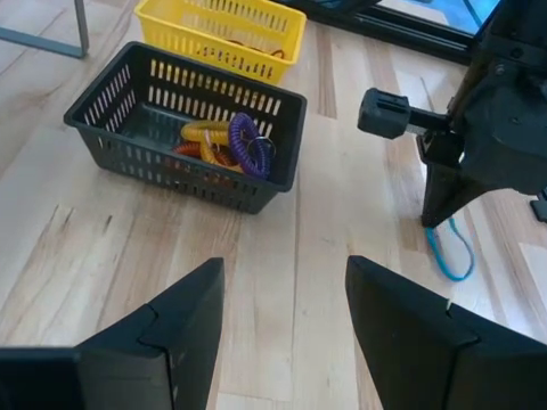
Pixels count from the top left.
quick check: the point at (141, 301) or the point at (418, 186) closer to cam? Return JSON.
=> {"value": "point at (141, 301)"}
Give me the depth of the point at (393, 170). In inches, please. Return JSON.
=> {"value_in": 14.8}
How much deeper does the point at (326, 42) sit in the image than the point at (119, 63)? In inches, please. Return JSON.
=> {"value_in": 8.8}
Is the point at (211, 98) in excess of 20 inches from the lens? Return JSON.
=> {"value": false}
What depth does the camera see the point at (60, 128) at? In inches, please. Return JSON.
=> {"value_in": 11.6}
distance the point at (393, 170) and the point at (211, 98)
In inches, please. Return JSON.
=> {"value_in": 7.6}
